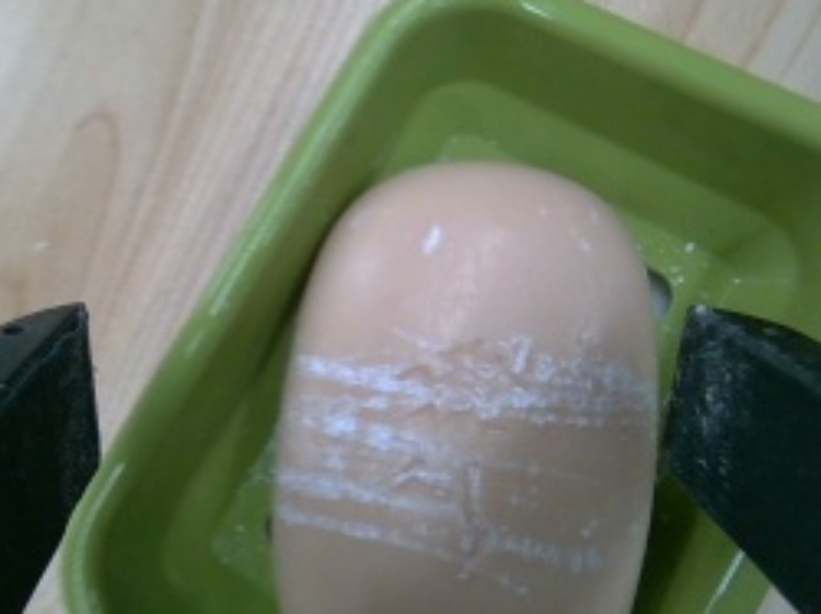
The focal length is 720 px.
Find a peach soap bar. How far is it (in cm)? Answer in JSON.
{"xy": [467, 444], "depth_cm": 8.8}
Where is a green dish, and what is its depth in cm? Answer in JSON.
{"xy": [270, 267], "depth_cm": 12.0}
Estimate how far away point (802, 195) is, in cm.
11.0
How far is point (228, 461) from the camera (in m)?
0.132
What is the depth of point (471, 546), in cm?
8.7
